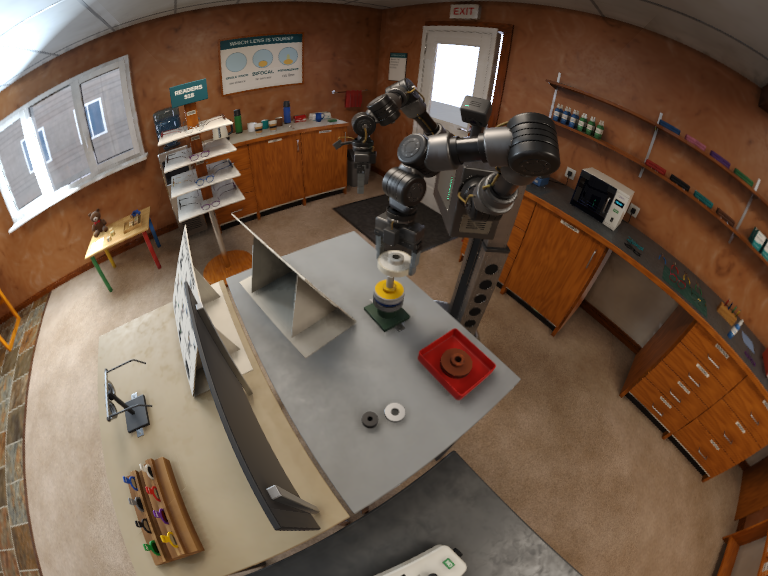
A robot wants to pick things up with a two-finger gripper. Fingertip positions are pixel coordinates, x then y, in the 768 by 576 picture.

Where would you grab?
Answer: [[356, 420], [383, 421]]

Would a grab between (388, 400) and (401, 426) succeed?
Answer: Yes

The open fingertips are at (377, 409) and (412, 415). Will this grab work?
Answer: Yes

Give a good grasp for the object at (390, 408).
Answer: [[379, 409], [409, 416]]

